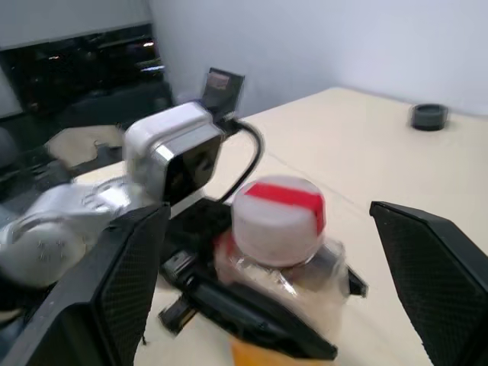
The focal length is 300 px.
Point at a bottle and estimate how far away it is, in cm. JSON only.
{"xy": [277, 251], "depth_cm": 11.8}
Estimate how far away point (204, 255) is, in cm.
15.4
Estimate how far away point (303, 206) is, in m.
0.12
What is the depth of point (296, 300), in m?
0.12
